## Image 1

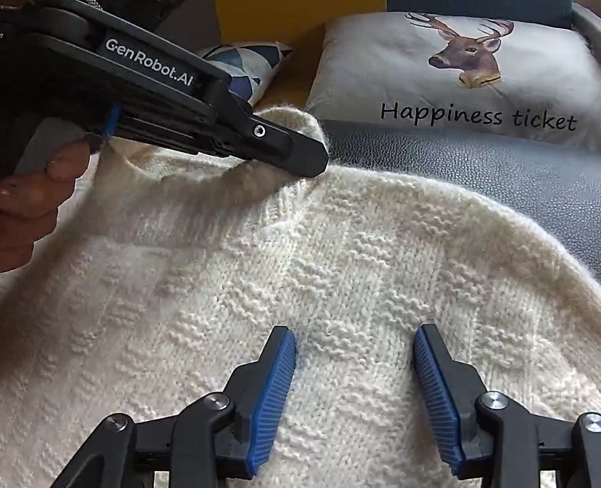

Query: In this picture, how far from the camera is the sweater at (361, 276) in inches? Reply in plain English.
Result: In this image, the depth of the sweater at (361, 276) is roughly 5.2 inches.
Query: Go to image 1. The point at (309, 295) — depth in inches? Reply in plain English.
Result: Along the camera's viewing axis, the point at (309, 295) is 5.2 inches out.
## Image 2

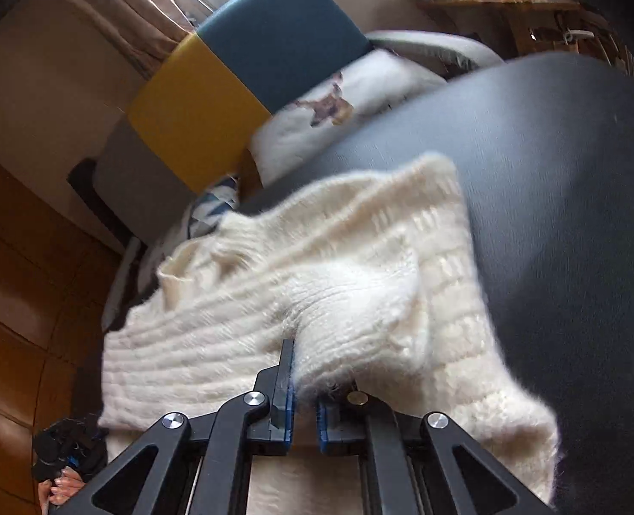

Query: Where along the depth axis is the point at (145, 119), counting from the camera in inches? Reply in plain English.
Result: Measured from the camera, the point at (145, 119) is 25.7 inches away.
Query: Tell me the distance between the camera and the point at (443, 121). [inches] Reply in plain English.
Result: The distance from the camera to the point at (443, 121) is 7.7 inches.
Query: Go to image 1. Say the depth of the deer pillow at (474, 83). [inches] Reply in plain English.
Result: The distance from the camera to the deer pillow at (474, 83) is 15.4 inches.
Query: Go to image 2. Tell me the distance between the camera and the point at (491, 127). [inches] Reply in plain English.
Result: Seen from the camera, the point at (491, 127) lies at a depth of 6.3 inches.
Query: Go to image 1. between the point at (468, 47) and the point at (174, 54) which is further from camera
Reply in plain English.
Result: Ranking the point at (468, 47) and the point at (174, 54) by depth, the farther comes out as the point at (468, 47).
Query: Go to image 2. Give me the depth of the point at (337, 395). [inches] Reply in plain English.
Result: The distance from the camera to the point at (337, 395) is 3.2 inches.
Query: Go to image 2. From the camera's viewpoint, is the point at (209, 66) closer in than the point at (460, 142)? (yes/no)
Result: no
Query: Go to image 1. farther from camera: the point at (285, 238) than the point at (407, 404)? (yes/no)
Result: yes
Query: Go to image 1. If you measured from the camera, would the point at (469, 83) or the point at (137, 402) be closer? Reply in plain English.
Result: Looking at the point at (469, 83) and the point at (137, 402), the camera sits closer to the point at (137, 402).
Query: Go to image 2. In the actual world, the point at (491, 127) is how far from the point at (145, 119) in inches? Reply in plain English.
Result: Taking depth into account, the point at (491, 127) and the point at (145, 119) are 36.7 inches apart.
